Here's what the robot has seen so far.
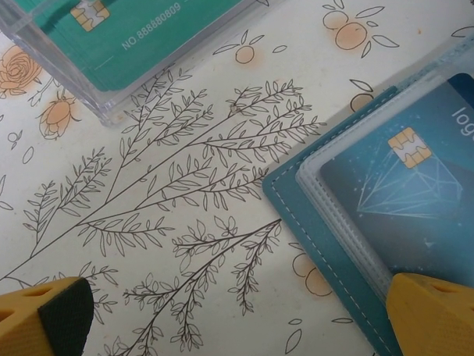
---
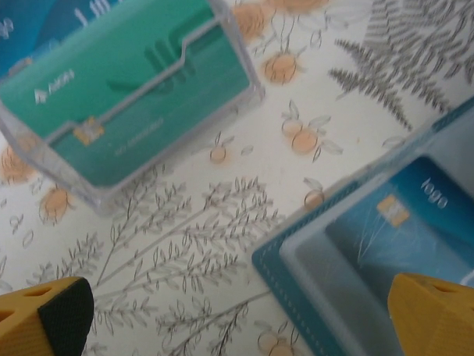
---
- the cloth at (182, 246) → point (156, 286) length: 0.02 meters.
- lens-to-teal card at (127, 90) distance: 0.13 meters.
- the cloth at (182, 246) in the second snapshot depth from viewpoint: 0.14 meters.
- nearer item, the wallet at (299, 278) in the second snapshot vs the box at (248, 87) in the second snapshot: The wallet.
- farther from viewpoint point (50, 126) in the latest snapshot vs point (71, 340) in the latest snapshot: Point (50, 126) in the latest snapshot.
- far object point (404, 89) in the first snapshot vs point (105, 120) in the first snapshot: Point (105, 120) in the first snapshot.
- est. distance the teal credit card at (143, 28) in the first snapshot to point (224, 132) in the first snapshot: 0.05 meters.
